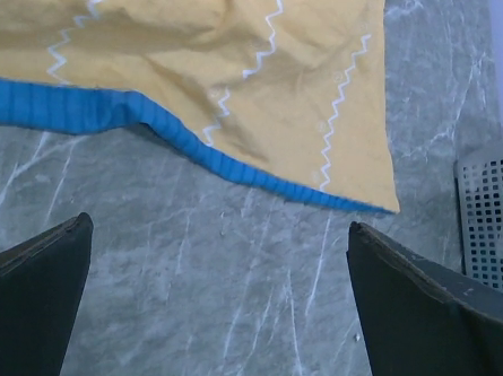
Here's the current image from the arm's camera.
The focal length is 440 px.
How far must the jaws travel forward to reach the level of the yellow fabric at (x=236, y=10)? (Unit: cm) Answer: 20.2
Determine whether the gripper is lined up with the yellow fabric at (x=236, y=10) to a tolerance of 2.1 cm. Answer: no
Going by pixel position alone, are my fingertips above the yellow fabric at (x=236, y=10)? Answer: no
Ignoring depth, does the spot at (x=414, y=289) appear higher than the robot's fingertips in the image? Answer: no
